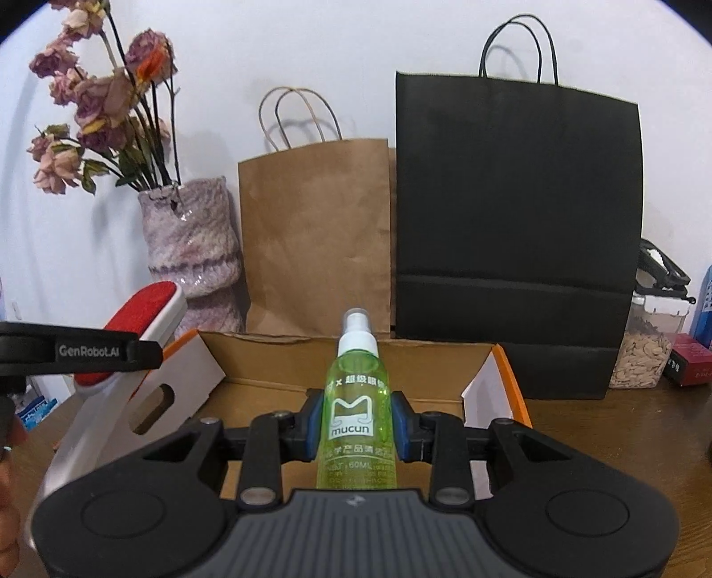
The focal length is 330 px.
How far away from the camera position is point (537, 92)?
21.1cm

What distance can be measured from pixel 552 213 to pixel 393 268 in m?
0.177

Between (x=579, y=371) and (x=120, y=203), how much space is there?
2.528 ft

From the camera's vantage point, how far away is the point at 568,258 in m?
0.258

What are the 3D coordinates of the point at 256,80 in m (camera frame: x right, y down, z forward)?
(-0.139, -0.330, 0.349)

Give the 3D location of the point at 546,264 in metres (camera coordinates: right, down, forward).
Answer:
(0.175, -0.052, 0.268)

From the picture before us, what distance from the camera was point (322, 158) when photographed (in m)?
0.330

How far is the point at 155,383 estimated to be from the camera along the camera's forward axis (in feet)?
0.894

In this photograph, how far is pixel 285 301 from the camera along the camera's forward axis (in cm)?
39.9

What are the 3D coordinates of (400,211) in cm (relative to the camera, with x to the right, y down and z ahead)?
(3.9, -9.9, 28.7)

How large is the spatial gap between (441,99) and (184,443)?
30.9cm

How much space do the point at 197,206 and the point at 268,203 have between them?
0.288ft

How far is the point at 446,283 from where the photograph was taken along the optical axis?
29.9cm

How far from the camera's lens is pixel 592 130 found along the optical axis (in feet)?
0.673

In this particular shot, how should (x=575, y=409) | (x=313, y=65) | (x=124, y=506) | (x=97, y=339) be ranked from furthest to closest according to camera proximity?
(x=313, y=65), (x=575, y=409), (x=97, y=339), (x=124, y=506)

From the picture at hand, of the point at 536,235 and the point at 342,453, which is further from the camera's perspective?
the point at 536,235

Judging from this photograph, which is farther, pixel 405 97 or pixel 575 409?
pixel 575 409

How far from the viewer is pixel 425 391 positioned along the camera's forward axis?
0.321 meters

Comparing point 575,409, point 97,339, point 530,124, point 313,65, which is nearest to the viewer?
point 97,339

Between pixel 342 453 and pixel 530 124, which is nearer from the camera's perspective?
pixel 342 453

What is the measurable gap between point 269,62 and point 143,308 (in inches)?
14.42

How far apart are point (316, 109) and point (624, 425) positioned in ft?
1.684

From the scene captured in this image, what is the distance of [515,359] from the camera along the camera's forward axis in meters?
0.307
